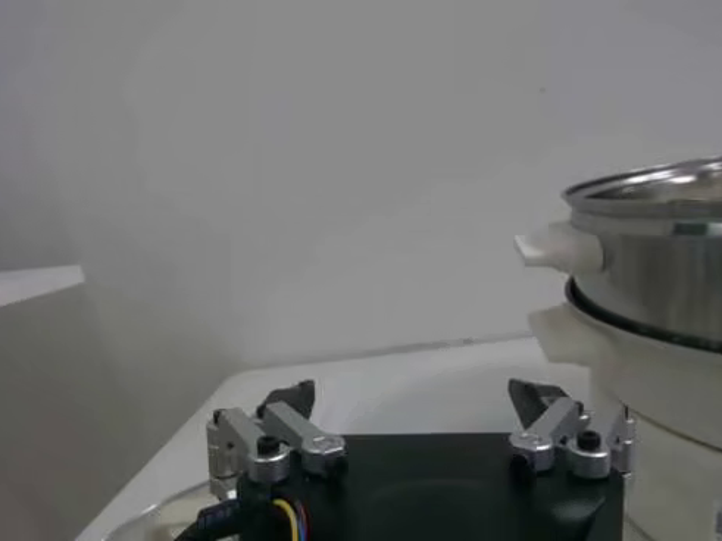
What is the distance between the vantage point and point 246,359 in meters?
0.724

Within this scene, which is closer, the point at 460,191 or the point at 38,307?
the point at 460,191

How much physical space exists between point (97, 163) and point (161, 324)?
0.241m

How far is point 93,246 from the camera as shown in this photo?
28.21 inches

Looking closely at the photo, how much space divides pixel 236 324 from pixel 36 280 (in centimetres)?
28.9

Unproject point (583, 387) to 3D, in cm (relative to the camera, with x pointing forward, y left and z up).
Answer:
(50.3, -23.7, -12.4)

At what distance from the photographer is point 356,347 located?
0.696 m

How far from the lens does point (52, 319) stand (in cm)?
75.2

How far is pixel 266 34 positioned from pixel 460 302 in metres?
0.430

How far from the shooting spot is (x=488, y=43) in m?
0.591

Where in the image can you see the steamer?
(715, 294)

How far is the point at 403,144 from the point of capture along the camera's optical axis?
63.0 cm

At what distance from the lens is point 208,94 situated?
2.131 ft

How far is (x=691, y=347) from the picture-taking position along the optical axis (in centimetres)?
21.7

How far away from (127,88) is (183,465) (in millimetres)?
488

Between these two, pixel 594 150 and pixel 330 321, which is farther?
pixel 330 321

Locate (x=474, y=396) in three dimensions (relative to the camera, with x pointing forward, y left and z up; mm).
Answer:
(522, -124, -137)

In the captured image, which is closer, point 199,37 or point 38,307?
point 199,37
